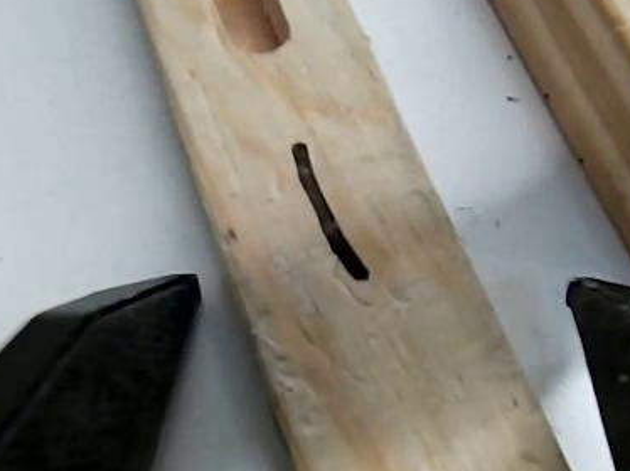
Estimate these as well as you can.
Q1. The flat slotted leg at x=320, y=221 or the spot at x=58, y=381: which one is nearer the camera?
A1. the spot at x=58, y=381

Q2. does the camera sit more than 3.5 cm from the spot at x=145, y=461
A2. yes

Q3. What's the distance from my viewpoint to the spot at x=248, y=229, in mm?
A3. 86 mm

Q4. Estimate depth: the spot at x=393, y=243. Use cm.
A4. 8.6 cm

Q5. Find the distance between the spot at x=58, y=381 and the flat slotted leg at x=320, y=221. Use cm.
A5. 4.4 cm

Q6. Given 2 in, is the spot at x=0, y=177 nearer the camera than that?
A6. no

